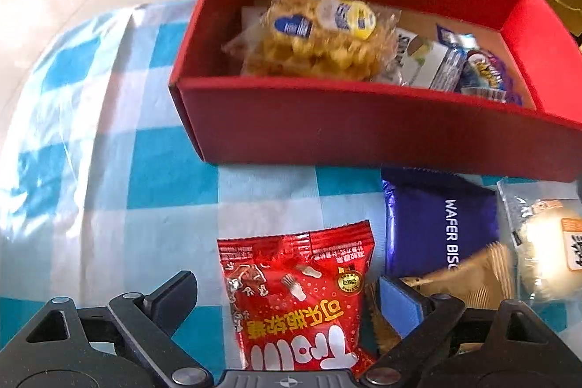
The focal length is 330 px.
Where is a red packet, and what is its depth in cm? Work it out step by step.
Position in the image: (294, 288)
Edge pixels: (232, 314), (361, 297)
Apparent size = sqrt((361 - 232)^2 + (314 - 297)^2) = 130 px
Physical size ≈ 5.9 cm
Distance = focal length * physical size / apparent size = 330 * 5.9 / 130 = 15.0 cm
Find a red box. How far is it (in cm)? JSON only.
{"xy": [236, 119], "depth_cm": 14.8}
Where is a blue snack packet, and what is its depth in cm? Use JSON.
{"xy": [441, 218], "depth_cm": 16.6}
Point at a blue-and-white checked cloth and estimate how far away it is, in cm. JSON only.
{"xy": [107, 203], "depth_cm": 17.8}
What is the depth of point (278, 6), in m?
0.16
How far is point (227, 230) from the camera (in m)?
0.17
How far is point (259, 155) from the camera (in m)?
0.18
